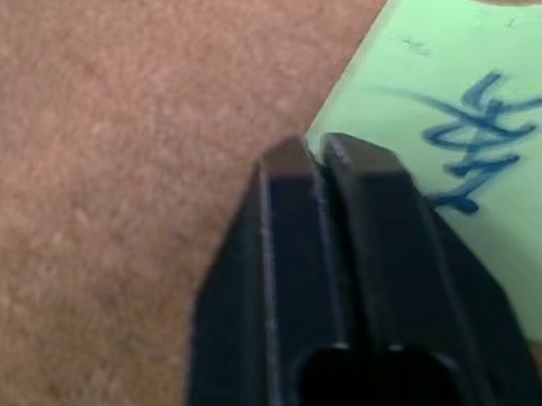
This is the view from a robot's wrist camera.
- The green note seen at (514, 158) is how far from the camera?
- approx. 4.1 inches
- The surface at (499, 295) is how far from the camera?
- approx. 2.7 inches
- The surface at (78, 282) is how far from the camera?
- approx. 3.8 inches
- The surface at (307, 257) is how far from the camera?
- approx. 2.7 inches
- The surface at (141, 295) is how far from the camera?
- approx. 3.7 inches
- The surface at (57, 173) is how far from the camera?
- approx. 4.2 inches
